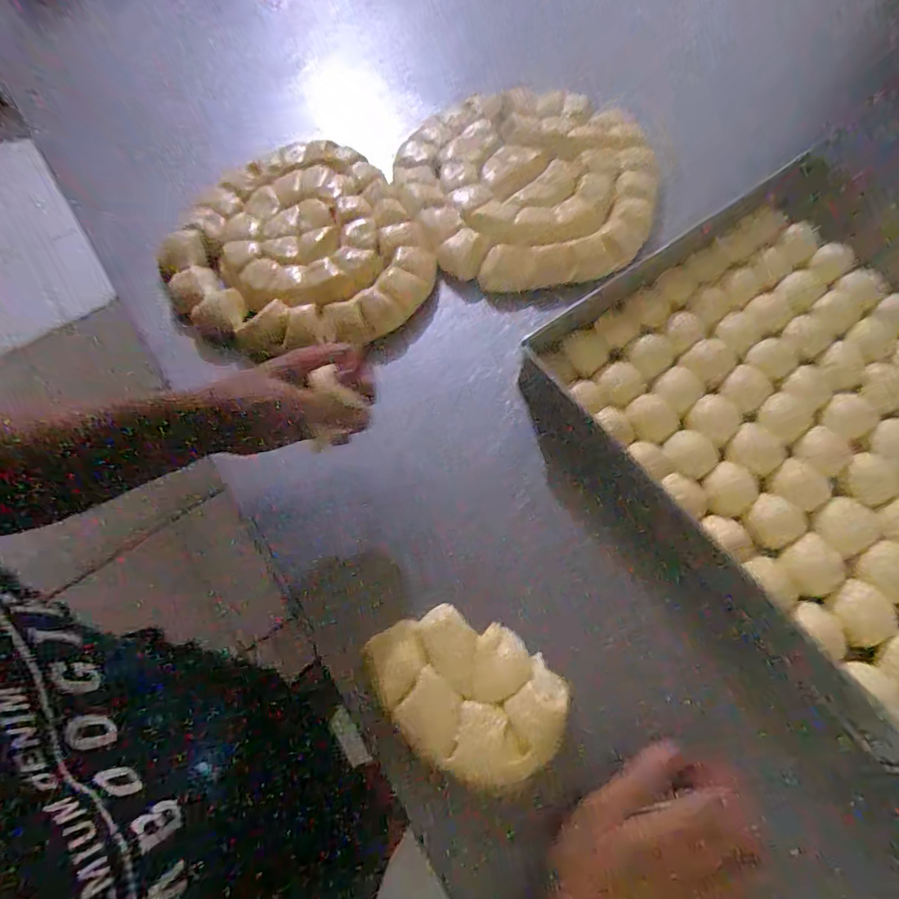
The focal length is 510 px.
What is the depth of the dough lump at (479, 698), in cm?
37.0
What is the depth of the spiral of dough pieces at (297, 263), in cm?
54.2
